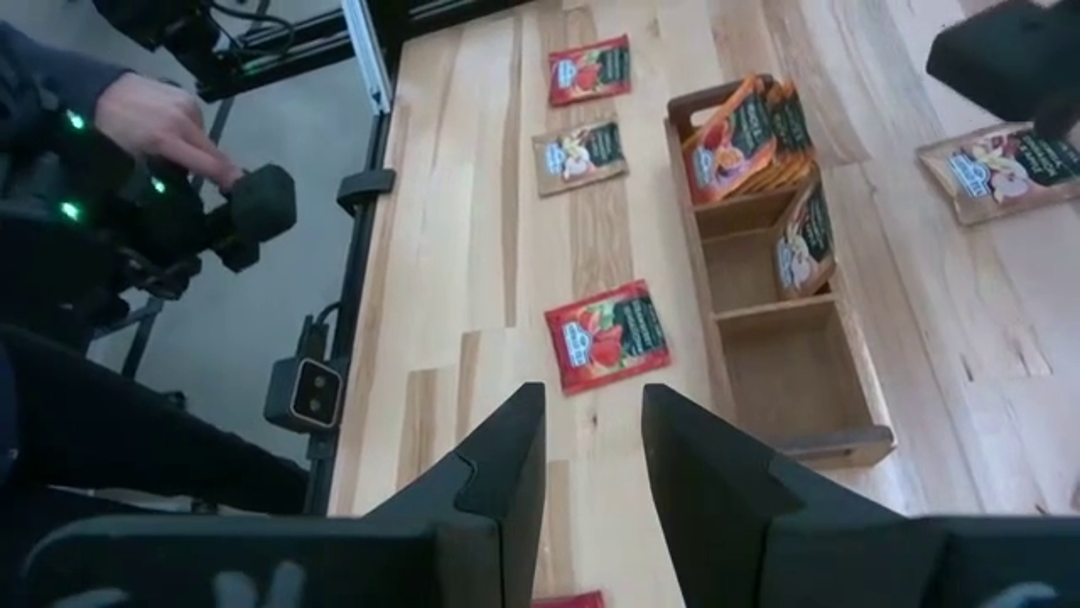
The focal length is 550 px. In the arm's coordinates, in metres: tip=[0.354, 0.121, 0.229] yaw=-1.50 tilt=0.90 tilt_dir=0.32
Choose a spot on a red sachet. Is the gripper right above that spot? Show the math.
Red sachet: at (604, 330)
Where the gripper would land: (685, 533)
Gap right in the image ≈ -0.039 m
Gap up in the image ≈ 0.131 m
Image right, in the arm's axes = (cos(yaw), sin(yaw)) = (cos(-1.50), sin(-1.50)) = (0.071, -0.997)
Image up, in the arm's axes = (-sin(yaw), cos(yaw)) = (0.997, 0.071)
Move = gap right × image right + gap up × image up = -0.039 × (0.071, -0.997) + 0.131 × (0.997, 0.071) = (0.128, 0.048) m
Goal = tip + move = (0.354, 0.121) + (0.128, 0.048) = (0.482, 0.169) m
Length of the move = √(0.128² + 0.048²) = 0.137 m
Lined up (within 0.02 m)? 0.137 ≥ 0.02, so no
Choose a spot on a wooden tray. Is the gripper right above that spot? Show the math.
Wooden tray: at (793, 372)
Where the gripper would land: (685, 533)
Gap right in the image ≈ 0.074 m
Gap up in the image ≈ 0.086 m
Image right, in the arm's axes = (cos(yaw), sin(yaw)) = (cos(-1.50), sin(-1.50)) = (0.071, -0.997)
Image up, in the arm's axes = (-sin(yaw), cos(yaw)) = (0.997, 0.071)
Move = gap right × image right + gap up × image up = 0.074 × (0.071, -0.997) + 0.086 × (0.997, 0.071) = (0.091, -0.068) m
Goal = tip + move = (0.354, 0.121) + (0.091, -0.068) = (0.445, 0.053) m
Length of the move = √(0.091² + (-0.068)²) = 0.114 m
Lined up (within 0.02 m)? 0.114 ≥ 0.02, so no
